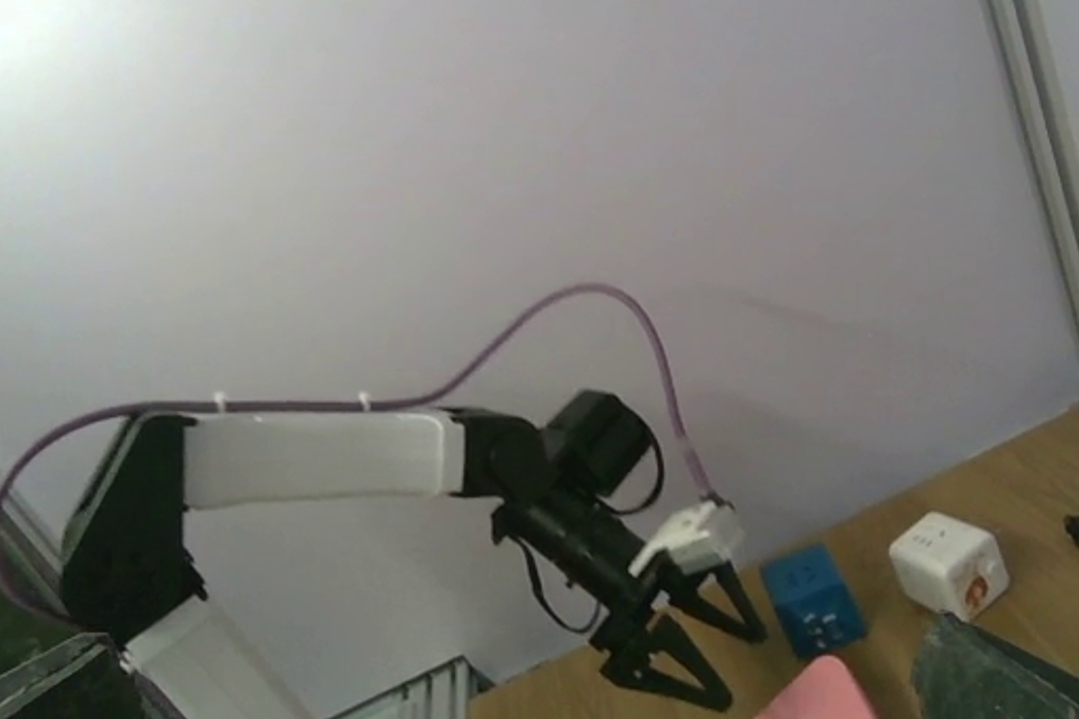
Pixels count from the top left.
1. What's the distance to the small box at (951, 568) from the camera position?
Roughly 0.608 m from the viewpoint.
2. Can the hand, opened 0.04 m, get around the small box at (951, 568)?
no
